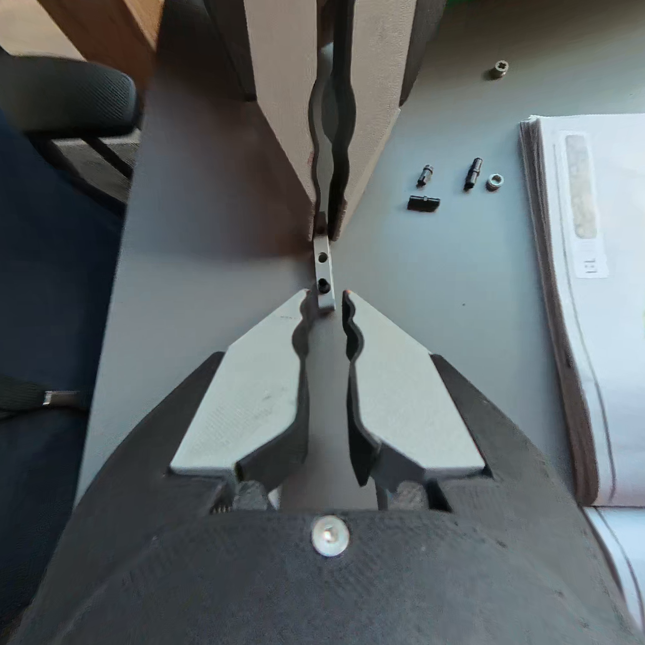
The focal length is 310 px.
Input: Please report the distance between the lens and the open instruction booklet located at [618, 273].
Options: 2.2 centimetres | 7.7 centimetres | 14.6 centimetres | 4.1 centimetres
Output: 14.6 centimetres
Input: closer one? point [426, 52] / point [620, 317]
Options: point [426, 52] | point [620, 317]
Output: point [620, 317]
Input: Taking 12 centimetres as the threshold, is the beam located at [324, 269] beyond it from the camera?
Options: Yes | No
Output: Yes
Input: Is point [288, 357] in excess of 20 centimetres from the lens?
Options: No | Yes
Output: No
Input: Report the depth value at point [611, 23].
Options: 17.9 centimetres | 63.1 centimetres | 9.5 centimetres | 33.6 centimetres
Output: 17.9 centimetres
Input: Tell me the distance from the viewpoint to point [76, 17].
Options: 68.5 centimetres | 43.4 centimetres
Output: 68.5 centimetres
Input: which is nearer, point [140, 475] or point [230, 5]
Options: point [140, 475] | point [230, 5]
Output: point [140, 475]
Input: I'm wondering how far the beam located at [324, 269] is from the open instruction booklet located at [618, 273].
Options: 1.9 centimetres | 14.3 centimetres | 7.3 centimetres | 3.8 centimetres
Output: 14.3 centimetres
